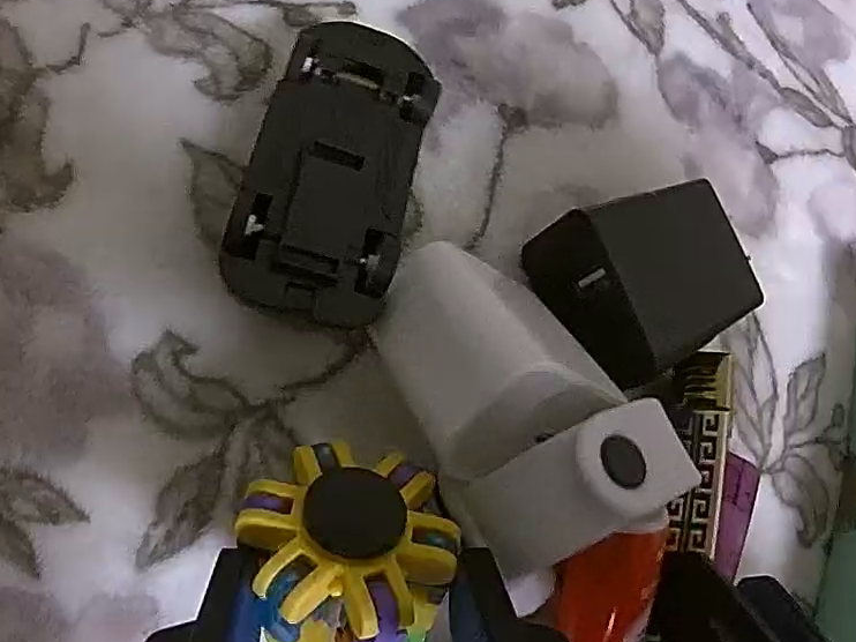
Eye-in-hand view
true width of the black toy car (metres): 0.035
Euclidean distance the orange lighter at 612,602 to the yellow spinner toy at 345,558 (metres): 0.057
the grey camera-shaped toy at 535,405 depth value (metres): 0.121
